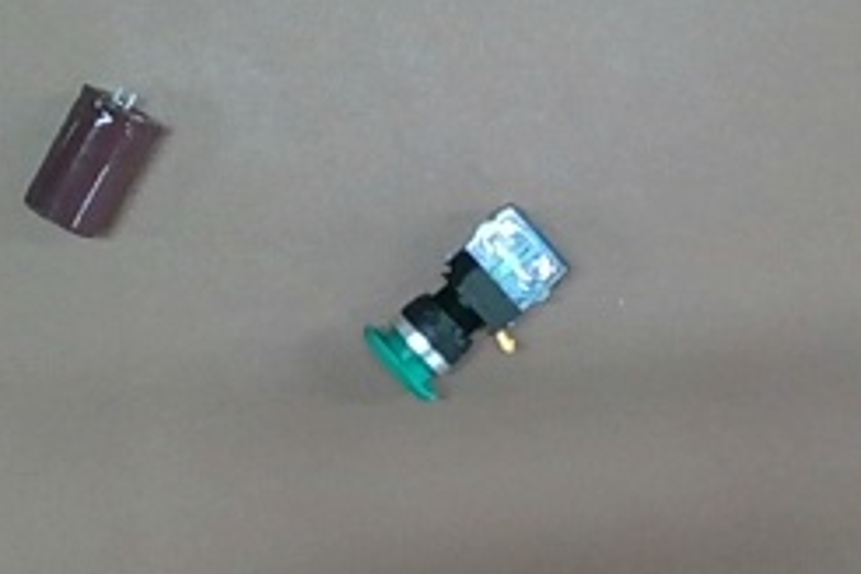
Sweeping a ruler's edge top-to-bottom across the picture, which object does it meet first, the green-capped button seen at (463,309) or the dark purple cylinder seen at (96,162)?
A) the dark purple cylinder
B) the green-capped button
A)
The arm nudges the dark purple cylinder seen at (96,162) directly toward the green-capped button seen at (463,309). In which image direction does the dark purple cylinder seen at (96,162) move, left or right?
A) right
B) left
A)
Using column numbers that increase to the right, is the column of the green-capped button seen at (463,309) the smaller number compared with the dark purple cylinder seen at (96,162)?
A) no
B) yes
A)
